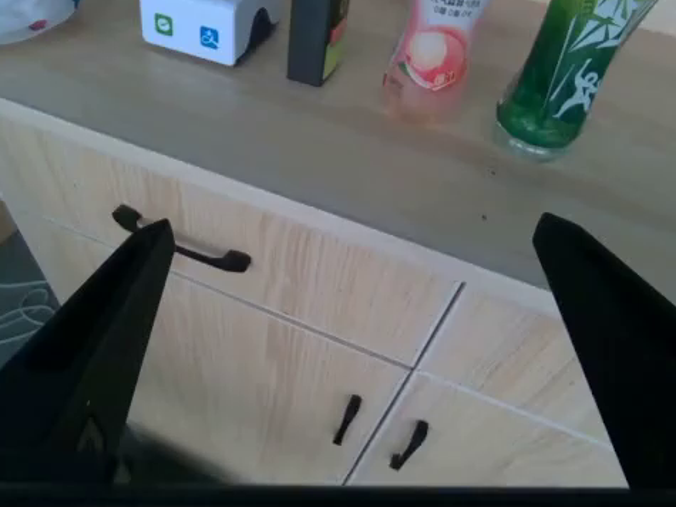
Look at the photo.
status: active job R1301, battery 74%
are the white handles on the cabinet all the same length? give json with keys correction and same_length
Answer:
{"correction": "the cabinet handles are black, not white", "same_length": false}
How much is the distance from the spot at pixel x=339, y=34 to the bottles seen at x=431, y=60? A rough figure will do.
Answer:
10 cm.
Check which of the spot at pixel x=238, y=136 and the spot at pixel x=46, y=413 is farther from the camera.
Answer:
The spot at pixel x=238, y=136.
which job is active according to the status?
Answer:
the active job is R1301.
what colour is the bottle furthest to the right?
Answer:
it's green.
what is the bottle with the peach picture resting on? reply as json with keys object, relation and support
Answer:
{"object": "bottle with the peach picture", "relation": "on", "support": "countertop"}
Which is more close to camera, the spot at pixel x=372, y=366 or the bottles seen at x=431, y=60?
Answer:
The bottles seen at x=431, y=60.
